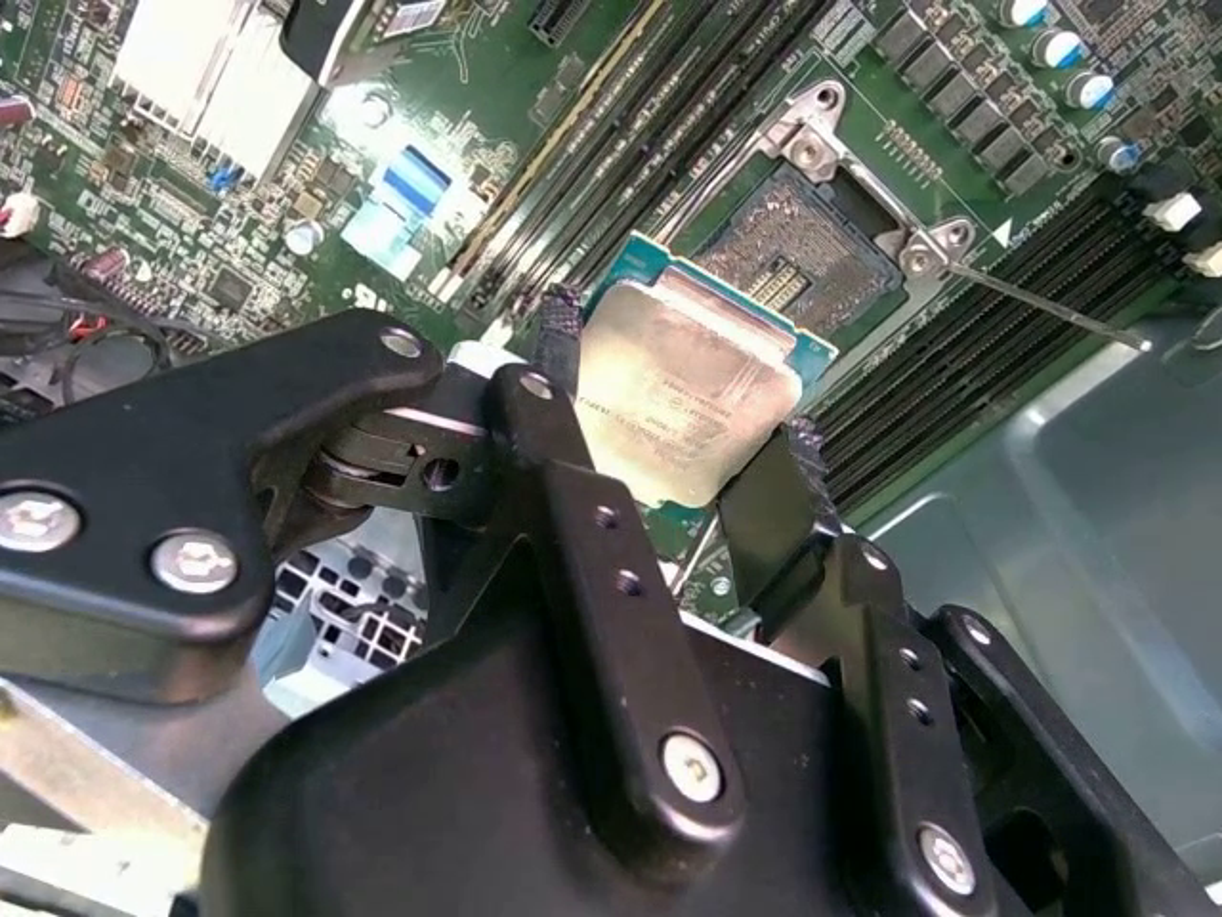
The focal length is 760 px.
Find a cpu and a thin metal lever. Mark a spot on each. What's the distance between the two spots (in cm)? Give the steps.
Cpu: at (688, 383), depth ≈ 14.2 cm
Thin metal lever: at (1072, 316), depth ≈ 21.7 cm
Offset across the image ≈ 12.2 cm
Depth offset = 21.7 - 14.2 = 7.5 cm
Distance = √(offset across the image² + depth offset²) = √(12.2² + 7.5²) = 14.3 cm
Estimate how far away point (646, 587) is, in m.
0.080
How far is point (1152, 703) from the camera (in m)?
0.166
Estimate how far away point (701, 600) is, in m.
0.306
